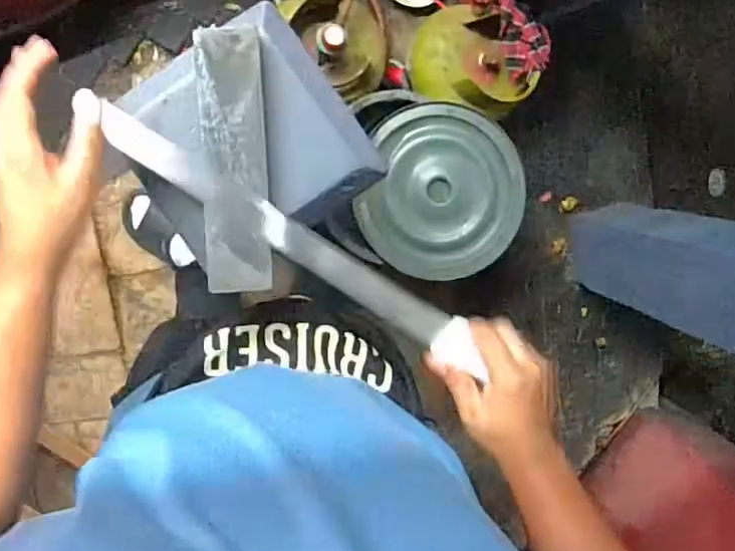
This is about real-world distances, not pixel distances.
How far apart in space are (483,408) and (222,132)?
313 mm

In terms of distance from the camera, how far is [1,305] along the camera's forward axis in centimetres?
37.3

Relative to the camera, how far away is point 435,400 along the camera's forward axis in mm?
642

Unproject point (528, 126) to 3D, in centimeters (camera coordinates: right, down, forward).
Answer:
(40.4, -34.4, 144.5)

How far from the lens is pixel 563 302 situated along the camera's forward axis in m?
1.52

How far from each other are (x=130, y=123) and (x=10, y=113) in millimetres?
90

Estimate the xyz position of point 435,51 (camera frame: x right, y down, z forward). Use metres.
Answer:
(0.151, -0.431, 1.164)

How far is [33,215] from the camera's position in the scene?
0.38 metres

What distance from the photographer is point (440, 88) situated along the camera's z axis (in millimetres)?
1185

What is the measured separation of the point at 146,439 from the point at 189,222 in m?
0.17

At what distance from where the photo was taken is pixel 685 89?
68.53 inches

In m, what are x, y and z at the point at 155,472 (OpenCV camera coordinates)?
(-0.129, 0.128, 0.365)

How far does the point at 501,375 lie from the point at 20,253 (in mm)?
391

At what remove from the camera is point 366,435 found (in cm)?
40.3

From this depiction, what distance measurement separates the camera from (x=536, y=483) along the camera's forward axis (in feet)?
1.60

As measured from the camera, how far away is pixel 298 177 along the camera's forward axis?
469mm
